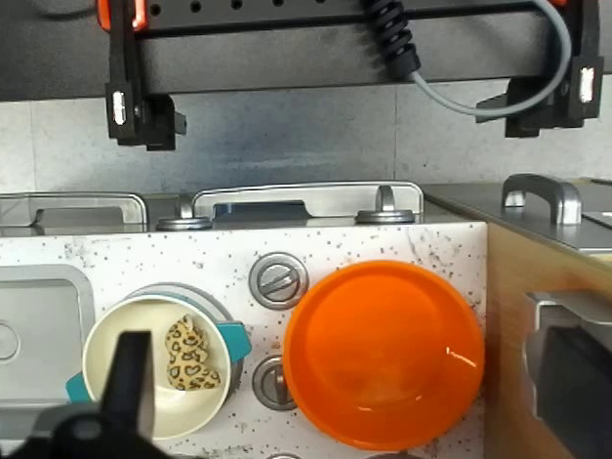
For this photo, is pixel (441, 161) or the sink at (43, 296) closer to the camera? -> The sink at (43, 296)
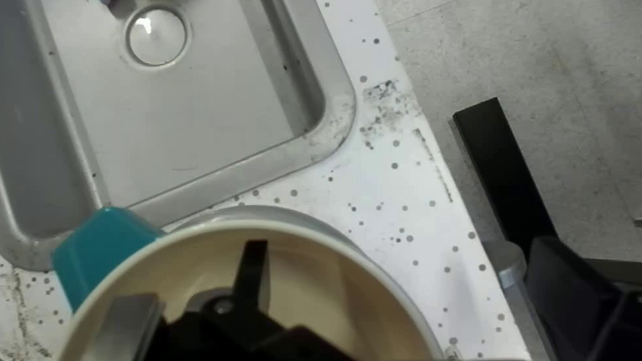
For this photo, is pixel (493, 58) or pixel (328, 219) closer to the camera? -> Pixel (328, 219)
